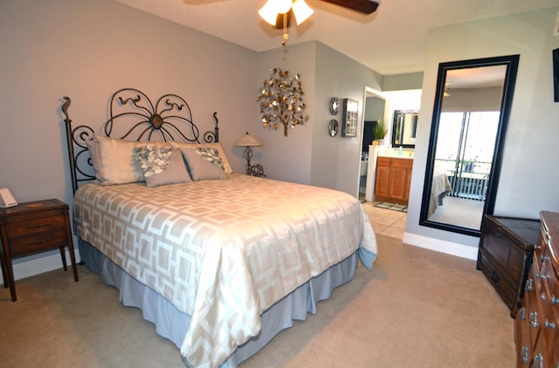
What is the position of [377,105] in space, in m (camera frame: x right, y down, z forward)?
(2.21, -1.78, 6.25)

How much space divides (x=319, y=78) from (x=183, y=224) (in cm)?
293

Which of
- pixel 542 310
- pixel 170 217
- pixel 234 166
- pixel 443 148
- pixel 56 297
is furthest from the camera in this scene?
pixel 234 166

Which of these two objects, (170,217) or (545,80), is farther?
(545,80)

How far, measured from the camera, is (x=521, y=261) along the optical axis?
2004 millimetres

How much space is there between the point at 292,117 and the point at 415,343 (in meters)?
2.95

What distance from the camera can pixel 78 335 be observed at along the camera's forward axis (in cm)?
175

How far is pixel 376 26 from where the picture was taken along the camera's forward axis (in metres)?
3.06

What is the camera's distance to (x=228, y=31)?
134 inches

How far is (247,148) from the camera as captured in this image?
423 cm

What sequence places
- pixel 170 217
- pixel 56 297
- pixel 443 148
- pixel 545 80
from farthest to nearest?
pixel 443 148
pixel 545 80
pixel 56 297
pixel 170 217

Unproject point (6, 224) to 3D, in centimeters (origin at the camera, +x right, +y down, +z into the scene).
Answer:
(-196, 29, 199)

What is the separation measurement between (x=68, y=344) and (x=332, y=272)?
1.80m

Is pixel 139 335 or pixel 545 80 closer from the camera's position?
pixel 139 335

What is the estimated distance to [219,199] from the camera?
2109 millimetres

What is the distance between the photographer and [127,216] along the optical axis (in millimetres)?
1891

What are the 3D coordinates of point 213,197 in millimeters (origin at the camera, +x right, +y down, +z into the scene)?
(-514, 106, 2164)

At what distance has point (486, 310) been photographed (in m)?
2.12

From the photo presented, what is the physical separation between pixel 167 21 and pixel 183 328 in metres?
3.12

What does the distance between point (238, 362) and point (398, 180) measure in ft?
15.4

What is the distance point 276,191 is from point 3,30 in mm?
2480

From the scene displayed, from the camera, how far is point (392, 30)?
10.4 ft

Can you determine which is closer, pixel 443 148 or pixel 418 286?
pixel 418 286
